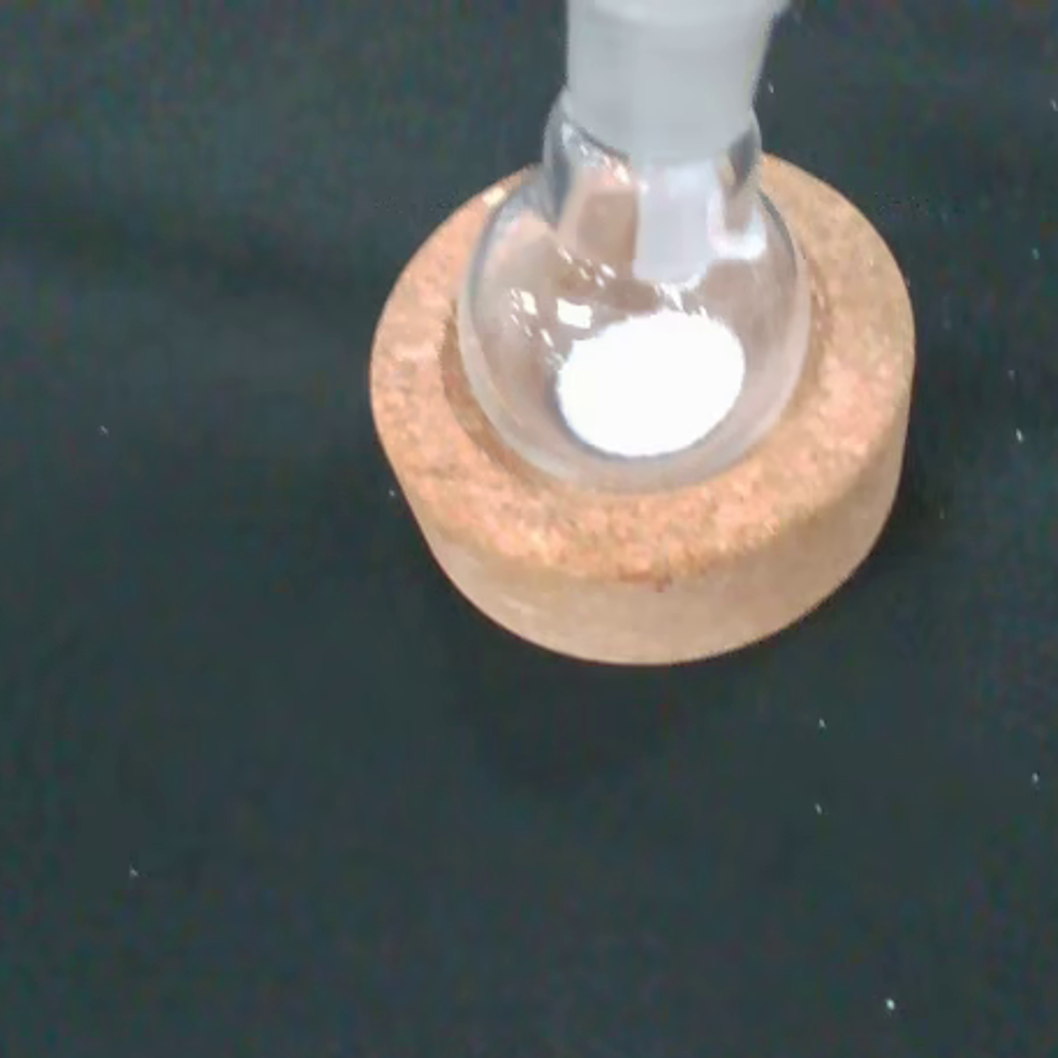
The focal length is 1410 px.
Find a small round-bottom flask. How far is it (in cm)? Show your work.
Pixel: (630, 325)
Opposite edges: (478, 246), (792, 246)
Apparent span = 792 - 478 = 314 px
Real span ≈ 4.3 cm
Distance from the camera = focal length · real span / apparent span = 1410 · 4.3 / 314 = 19.3 cm
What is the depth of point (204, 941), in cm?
20.1
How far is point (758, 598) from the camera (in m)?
0.198
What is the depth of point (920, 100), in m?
0.256
